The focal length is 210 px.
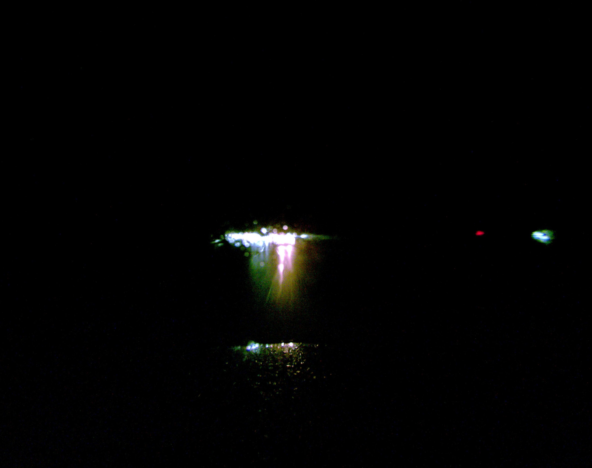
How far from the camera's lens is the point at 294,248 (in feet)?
74.5

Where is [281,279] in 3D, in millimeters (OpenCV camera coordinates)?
(-569, 1613, 7760)

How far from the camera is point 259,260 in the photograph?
1411 centimetres

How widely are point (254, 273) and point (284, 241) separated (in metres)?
21.9

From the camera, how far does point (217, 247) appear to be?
21645mm

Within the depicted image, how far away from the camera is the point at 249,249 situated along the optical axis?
2402 cm

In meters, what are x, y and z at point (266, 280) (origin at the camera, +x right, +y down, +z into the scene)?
(-1.16, 1.65, 7.88)

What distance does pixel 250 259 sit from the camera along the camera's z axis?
1501 cm

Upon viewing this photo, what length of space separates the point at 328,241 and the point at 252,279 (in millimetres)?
26229

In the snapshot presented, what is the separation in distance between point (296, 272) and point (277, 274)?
0.84 metres

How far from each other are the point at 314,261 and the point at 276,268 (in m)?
2.70

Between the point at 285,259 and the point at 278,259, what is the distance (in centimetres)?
48

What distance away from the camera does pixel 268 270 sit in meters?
9.83

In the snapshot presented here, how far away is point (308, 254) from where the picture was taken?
15.9 meters

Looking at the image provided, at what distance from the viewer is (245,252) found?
20.4 m

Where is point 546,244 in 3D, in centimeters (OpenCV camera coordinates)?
(2052, 65, 1711)

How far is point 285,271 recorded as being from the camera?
9391mm
